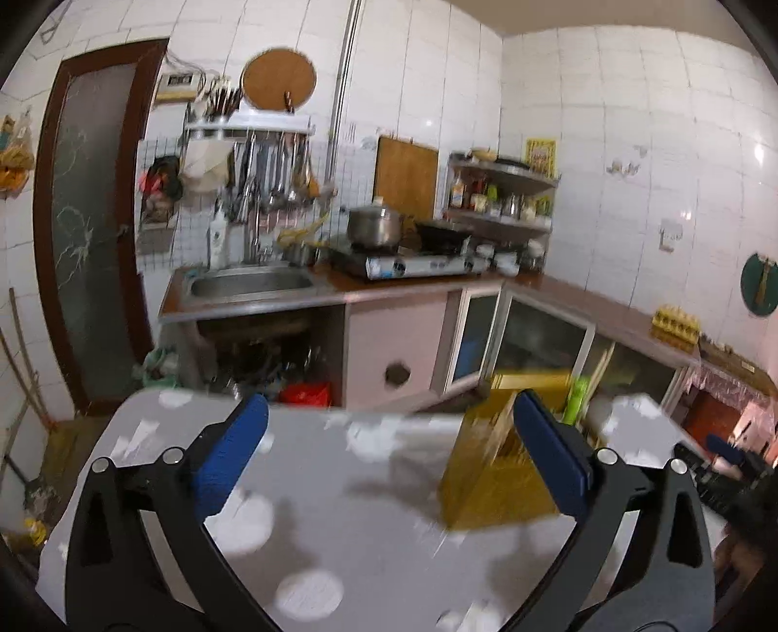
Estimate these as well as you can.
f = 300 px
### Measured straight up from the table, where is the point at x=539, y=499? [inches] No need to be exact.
Its height is 2 inches.

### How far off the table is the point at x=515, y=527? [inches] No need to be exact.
It's 0 inches up.

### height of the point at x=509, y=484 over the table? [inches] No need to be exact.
Its height is 4 inches.

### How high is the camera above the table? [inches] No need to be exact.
It's 12 inches up.

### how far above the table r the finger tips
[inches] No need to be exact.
The tips are 9 inches up.

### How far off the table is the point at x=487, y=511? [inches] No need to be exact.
It's 2 inches up.

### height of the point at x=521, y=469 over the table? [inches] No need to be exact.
Its height is 5 inches.

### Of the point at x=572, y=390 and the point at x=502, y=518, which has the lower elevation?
It's the point at x=502, y=518.

